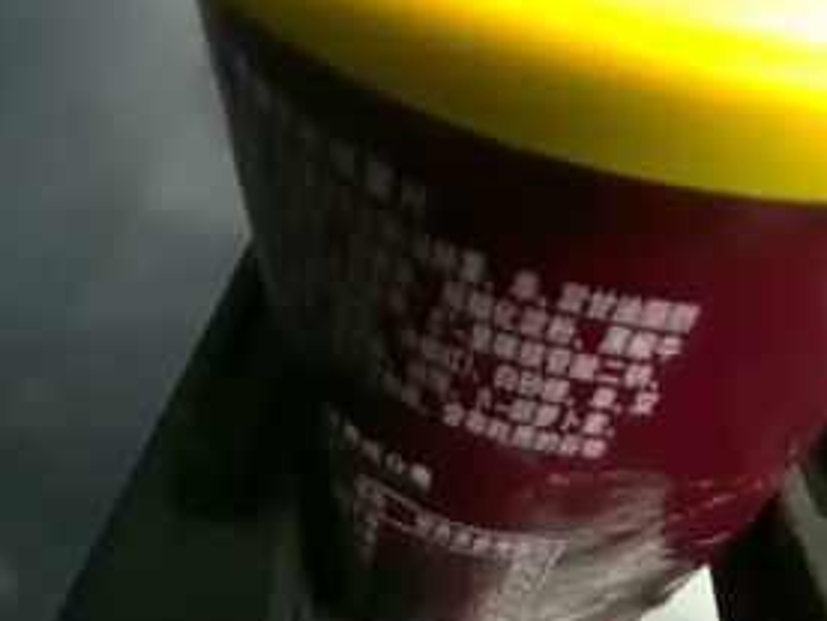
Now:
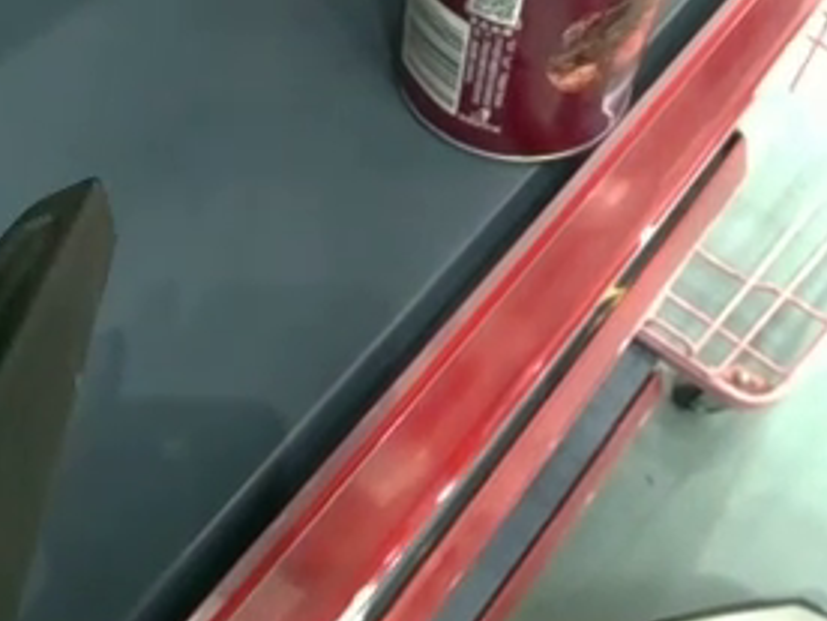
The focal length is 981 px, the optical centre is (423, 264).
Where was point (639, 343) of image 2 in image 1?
hidden
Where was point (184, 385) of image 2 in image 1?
out of view
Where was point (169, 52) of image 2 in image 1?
out of view
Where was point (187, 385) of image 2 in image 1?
out of view
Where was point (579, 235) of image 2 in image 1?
out of view
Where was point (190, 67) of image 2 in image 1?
out of view
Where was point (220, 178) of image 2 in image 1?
out of view
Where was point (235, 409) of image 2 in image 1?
out of view
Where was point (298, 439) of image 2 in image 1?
out of view
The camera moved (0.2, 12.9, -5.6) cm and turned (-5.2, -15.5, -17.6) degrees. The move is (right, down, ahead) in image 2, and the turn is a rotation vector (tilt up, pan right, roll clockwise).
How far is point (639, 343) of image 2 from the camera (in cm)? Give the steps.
Match in image 1: hidden, so can't triangulate
Depth: about 116.1 cm
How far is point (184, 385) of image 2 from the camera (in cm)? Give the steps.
Match in image 1: out of view, so can't triangulate
Depth: about 22.1 cm
